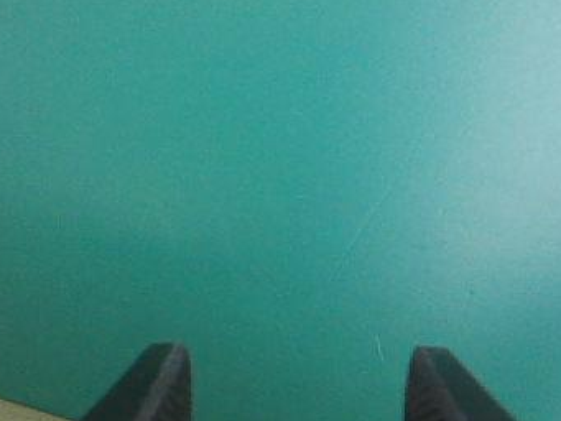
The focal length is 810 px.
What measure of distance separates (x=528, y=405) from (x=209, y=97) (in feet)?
0.505

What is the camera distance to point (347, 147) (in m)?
0.280

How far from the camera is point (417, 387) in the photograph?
11.0cm

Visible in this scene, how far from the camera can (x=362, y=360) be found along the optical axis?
27.2 centimetres

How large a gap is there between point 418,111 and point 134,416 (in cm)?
19.6

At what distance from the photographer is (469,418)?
97 mm

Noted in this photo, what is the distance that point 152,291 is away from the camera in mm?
305

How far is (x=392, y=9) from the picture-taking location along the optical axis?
0.278 m

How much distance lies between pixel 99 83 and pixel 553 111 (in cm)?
17.3

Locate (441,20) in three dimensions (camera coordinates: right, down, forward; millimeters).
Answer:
(54, -64, 270)

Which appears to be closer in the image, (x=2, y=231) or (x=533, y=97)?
(x=533, y=97)

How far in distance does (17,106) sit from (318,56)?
0.431ft

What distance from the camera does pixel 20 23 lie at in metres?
0.340

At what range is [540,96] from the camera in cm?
25.5

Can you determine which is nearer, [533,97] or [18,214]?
[533,97]

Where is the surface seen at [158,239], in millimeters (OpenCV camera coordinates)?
(-46, 11, 306)

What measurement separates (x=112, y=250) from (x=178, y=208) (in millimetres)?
32

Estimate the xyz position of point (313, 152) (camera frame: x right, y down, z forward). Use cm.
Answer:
(1.2, -2.1, 28.5)

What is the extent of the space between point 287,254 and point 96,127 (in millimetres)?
96

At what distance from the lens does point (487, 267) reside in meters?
0.258
